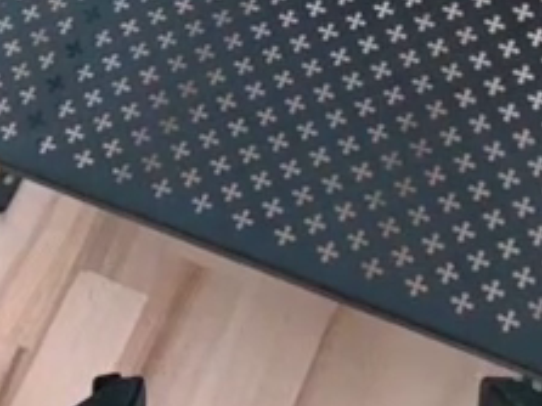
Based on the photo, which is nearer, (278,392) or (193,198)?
(193,198)

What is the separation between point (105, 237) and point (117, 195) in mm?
147

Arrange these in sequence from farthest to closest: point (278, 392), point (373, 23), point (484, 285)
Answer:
point (278, 392) → point (373, 23) → point (484, 285)

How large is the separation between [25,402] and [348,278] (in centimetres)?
21.6

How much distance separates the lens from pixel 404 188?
11.03 inches

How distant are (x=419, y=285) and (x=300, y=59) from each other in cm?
9.6

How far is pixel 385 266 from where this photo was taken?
27.1 cm

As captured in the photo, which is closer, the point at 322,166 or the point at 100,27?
the point at 322,166

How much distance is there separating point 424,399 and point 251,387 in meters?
0.087

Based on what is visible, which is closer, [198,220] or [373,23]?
[198,220]

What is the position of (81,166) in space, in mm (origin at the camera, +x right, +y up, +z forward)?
(-70, 13, 291)

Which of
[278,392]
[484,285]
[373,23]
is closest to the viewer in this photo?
[484,285]

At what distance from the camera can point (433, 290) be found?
0.875 ft

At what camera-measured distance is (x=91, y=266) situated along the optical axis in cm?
42.2

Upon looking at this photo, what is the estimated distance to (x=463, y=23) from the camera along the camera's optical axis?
301 millimetres

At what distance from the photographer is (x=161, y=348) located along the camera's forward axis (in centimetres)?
40.4

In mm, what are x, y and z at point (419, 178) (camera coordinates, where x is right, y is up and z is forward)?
(52, 8, 281)

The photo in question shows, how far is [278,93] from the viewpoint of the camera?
0.970ft

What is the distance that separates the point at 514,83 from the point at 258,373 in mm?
191

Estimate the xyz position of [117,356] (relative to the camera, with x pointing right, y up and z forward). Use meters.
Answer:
(-0.080, -0.080, 0.404)

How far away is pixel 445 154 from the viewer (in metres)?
0.284

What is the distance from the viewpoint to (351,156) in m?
0.286
